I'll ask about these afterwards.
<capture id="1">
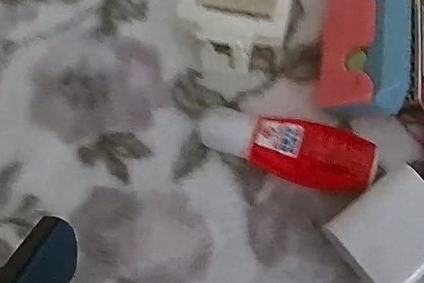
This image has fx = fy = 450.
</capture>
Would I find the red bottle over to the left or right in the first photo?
right
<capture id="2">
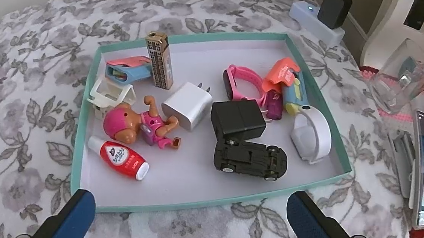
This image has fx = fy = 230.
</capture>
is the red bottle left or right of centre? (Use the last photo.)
left
